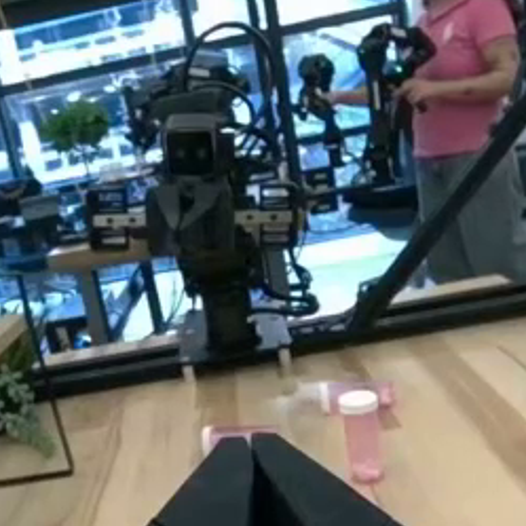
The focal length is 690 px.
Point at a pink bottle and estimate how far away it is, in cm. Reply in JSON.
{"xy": [360, 404], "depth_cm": 46.5}
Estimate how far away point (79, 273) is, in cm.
211.3
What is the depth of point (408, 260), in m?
0.73
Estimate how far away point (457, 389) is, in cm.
60.1
